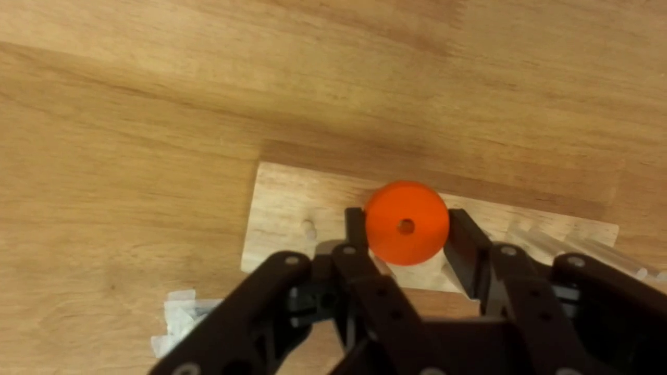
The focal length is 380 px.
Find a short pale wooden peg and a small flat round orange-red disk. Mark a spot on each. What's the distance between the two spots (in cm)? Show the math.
Short pale wooden peg: at (310, 229), depth ≈ 17.6 cm
Small flat round orange-red disk: at (401, 208), depth ≈ 15.8 cm
Difference in the image plane ≈ 4.0 cm
Depth difference = 17.6 - 15.8 = 1.8 cm
Total distance = sqrt(difference in the image plane^2 + depth difference^2) = sqrt(4.0^2 + 1.8^2) = 4.4 cm
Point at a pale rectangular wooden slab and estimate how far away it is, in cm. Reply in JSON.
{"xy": [281, 203], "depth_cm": 17.2}
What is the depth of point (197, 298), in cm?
18.7
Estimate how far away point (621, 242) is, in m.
0.241
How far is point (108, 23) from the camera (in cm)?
14.9
